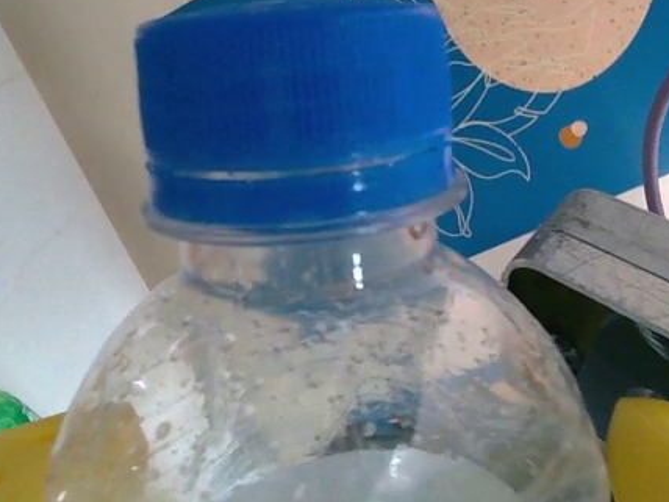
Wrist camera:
Question: I'd like the distance from the camera to the surface at column 63, row 326.
Answer: Roughly 0.614 m from the viewpoint.

Question: Estimate the camera's range to the surface at column 33, row 362.
Answer: Roughly 0.567 m from the viewpoint.

Question: Find the depth of the surface at column 613, row 190.
Answer: Approximately 0.680 m.

Question: 0.03 m — is the surface at column 241, row 25 closer than that to the camera?
Answer: nope

Question: How far is the surface at column 601, row 249 from where the picture was taken?
Answer: 0.100 m from the camera.

Question: camera to the surface at column 254, row 368 distance pls
Answer: 0.072 m, roughly.

Question: How far is the surface at column 160, row 179 from me, looking through this camera?
Answer: I'd say 0.076 m.

Question: How distant is the surface at column 601, row 249 from the surface at column 613, row 190?
Answer: 0.644 m or so.

